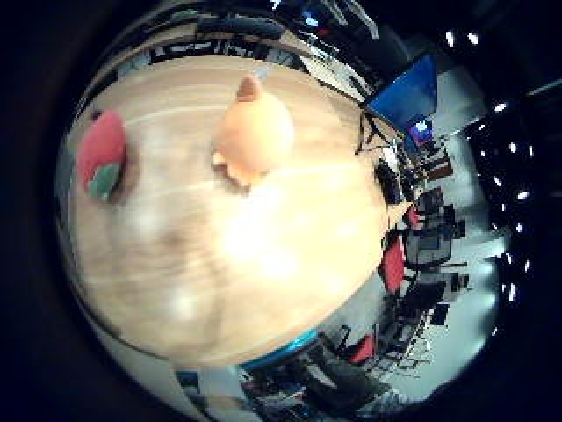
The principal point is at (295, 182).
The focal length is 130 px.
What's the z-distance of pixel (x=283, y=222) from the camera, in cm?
About 23 cm.
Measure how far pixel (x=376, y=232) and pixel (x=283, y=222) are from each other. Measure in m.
About 0.32 m.
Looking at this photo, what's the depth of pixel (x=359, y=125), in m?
About 0.60 m.
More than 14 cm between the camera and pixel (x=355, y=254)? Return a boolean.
True
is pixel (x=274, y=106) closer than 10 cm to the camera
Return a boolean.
False
